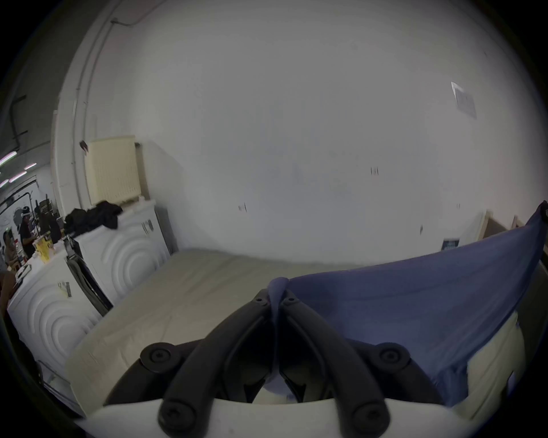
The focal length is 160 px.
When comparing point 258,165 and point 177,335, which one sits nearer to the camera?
point 177,335

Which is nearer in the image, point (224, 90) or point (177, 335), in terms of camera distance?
point (177, 335)

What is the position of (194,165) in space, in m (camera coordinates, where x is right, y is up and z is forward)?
(-0.452, 0.310, 0.818)

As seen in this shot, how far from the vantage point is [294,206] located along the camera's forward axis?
2.516ft

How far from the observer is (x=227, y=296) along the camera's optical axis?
589 mm

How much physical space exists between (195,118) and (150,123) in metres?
0.459

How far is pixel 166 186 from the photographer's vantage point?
93.4 centimetres

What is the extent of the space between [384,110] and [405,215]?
50.2 centimetres

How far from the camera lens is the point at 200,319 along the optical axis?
18.76 inches

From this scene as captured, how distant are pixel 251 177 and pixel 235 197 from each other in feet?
0.460

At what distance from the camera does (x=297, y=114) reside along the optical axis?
0.600m

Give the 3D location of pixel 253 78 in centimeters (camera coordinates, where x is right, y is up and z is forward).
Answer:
(-9.5, 66.0, 56.7)

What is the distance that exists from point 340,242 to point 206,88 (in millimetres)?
1080

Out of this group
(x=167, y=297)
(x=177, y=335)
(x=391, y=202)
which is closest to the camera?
(x=177, y=335)

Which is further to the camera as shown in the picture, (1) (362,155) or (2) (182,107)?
(2) (182,107)

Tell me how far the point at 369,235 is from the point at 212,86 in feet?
3.645

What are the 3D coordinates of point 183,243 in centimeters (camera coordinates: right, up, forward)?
(-69.0, -17.7, 109.8)

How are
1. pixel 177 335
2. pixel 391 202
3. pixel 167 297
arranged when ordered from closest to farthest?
pixel 177 335, pixel 167 297, pixel 391 202

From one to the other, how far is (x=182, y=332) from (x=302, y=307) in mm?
584

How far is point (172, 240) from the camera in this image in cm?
113.0

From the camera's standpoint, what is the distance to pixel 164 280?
648 millimetres

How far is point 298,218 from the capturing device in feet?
2.580

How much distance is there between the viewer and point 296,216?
784 millimetres
